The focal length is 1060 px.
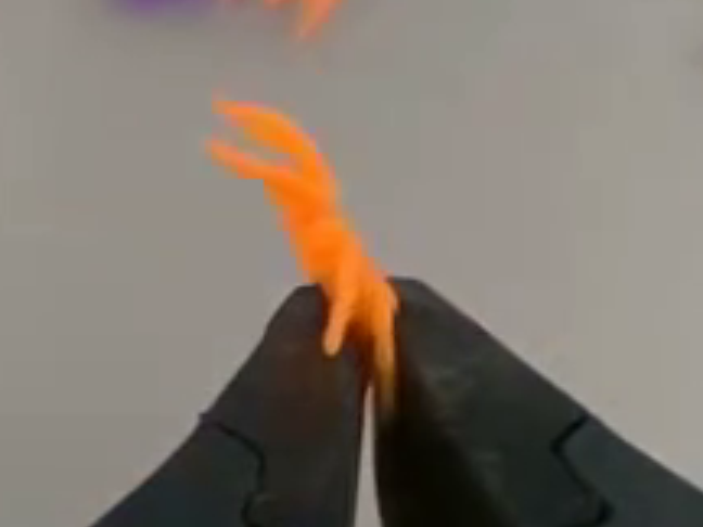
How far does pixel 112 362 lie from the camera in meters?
0.205

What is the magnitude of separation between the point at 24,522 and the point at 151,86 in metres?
0.090

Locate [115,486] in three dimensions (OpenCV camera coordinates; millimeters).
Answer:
(-45, 42, 202)

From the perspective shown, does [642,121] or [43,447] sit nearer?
[43,447]

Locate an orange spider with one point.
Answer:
(301,209)

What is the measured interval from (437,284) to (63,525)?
0.095 m

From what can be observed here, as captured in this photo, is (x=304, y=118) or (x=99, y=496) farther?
(x=304, y=118)

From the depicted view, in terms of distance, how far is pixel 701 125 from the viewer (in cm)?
28.0

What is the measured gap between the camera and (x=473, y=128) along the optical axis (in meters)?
0.250

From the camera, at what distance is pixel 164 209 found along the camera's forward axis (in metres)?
0.214

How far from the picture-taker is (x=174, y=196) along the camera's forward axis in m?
0.215

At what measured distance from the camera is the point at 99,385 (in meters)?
0.203

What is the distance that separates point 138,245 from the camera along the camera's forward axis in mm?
211

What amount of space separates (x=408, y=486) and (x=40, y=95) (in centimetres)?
14.9

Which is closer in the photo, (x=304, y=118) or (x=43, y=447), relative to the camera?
(x=43, y=447)

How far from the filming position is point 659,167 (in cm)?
27.2

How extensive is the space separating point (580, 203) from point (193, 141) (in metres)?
0.097

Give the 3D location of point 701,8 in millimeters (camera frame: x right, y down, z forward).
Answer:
(92, -68, 287)
